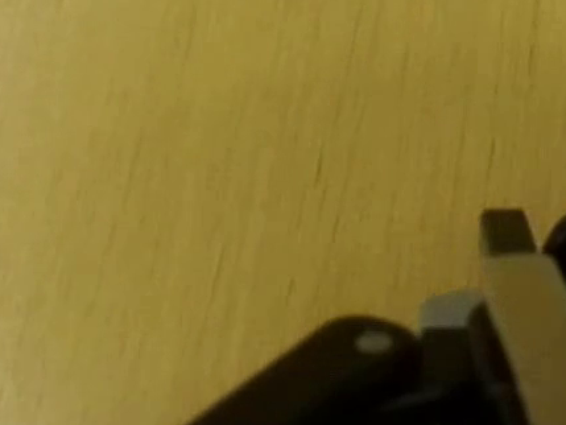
Operator: What is the range offset of pixel (31, 53) behind pixel (455, 44)? Give it in centimetres.
Robot: 4.8 cm
Operator: Measure pixel (465, 190) to pixel (31, 53), straight line. Give it in centimetres.
Robot: 17.0 cm
Operator: Need depth of pixel (438, 180) from the camera. Give it in centimetres.
Robot: 30.7 cm
Operator: Tell me the distance between the camera and pixel (166, 27). Give it in centimetres.
Robot: 35.2 cm
Operator: Based on this photo, what's the distance between pixel (455, 44) and pixel (32, 325)? Give it in centimetres.
Robot: 16.9 cm
Operator: Compute the depth of pixel (32, 325) in camera coordinates. Give it in centimetres.
Robot: 33.6 cm
